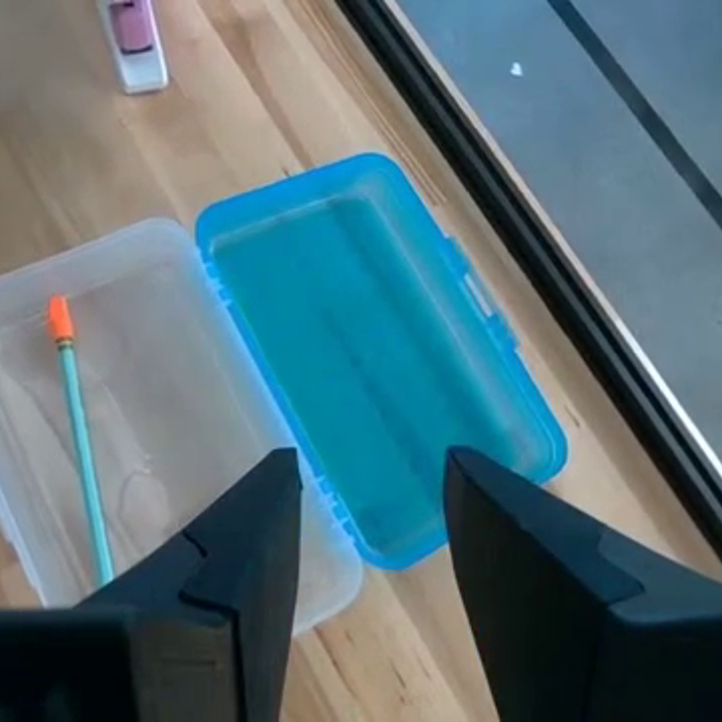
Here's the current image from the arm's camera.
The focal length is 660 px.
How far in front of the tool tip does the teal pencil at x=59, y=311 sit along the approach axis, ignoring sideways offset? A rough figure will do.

23 centimetres

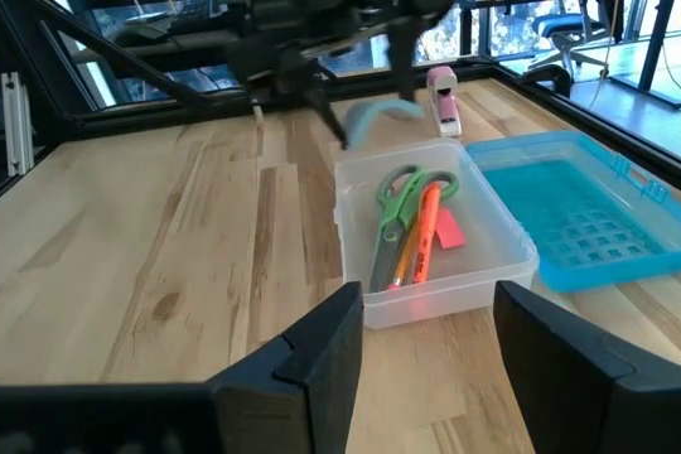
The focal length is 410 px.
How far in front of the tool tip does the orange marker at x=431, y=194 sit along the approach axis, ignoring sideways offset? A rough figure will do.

26 centimetres

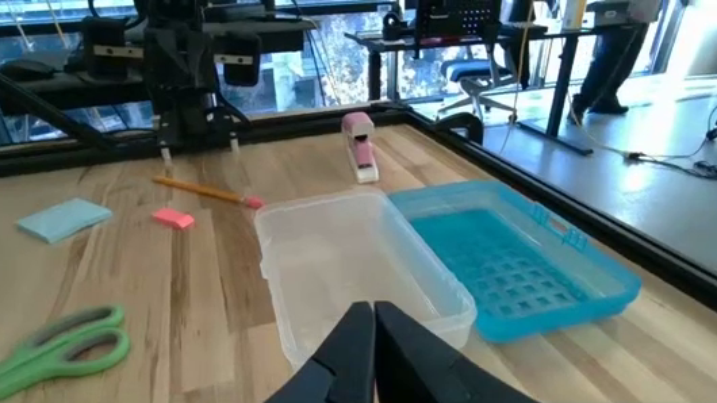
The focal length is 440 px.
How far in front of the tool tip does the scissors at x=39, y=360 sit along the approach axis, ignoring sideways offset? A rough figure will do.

16 centimetres

